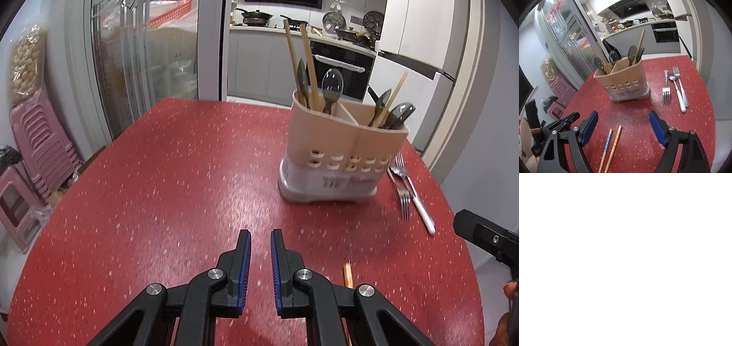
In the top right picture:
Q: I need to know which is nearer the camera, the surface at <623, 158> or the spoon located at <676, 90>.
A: The surface at <623, 158> is closest.
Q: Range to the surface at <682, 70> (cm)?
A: The surface at <682, 70> sits about 28.7 cm away.
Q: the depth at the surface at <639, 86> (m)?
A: Around 0.246 m.
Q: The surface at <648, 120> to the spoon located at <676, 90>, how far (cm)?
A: Close to 13.9 cm.
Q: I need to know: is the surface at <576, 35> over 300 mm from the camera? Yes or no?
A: yes
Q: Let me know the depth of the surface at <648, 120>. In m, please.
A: Roughly 0.220 m.
